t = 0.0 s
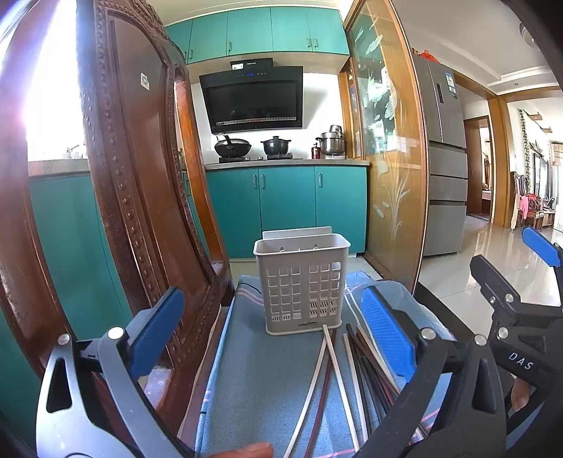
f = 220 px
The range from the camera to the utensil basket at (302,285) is 333 mm.
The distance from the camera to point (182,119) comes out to 377 mm.
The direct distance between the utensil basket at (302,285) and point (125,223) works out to 264 mm.
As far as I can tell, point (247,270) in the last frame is 1624 mm from the camera.
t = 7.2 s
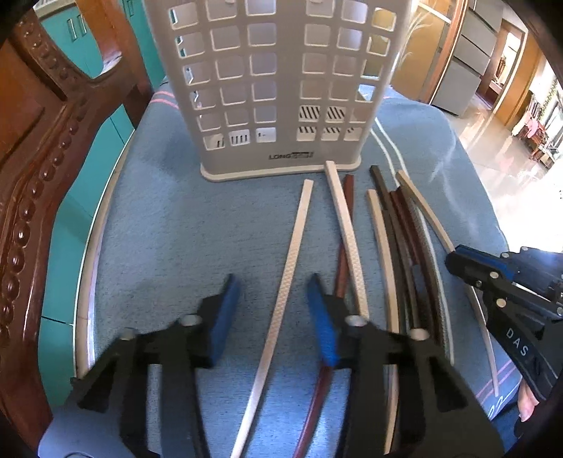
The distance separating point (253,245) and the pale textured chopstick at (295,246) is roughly 24 mm.
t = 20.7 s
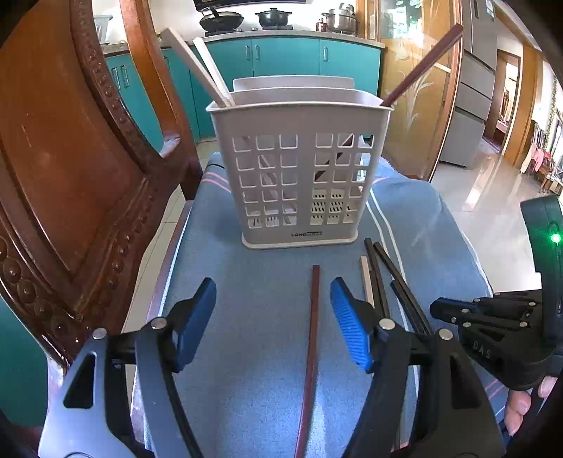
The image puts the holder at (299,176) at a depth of 163 mm.
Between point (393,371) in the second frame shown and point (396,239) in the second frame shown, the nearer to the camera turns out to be point (393,371) in the second frame shown.
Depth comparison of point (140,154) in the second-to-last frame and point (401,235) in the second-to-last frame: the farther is point (140,154) in the second-to-last frame.
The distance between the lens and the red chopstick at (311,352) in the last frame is 152 mm.
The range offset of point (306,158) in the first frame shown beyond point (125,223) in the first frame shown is 1925 mm.
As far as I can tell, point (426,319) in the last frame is 154 mm from the camera.
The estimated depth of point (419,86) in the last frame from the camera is 751 mm.
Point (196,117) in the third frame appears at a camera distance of 1330 mm.
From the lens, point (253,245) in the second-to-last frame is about 125 mm away.
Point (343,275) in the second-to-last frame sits 116 mm from the camera.
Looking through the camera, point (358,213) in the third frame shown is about 197 mm away.
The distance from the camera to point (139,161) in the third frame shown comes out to 182 mm.
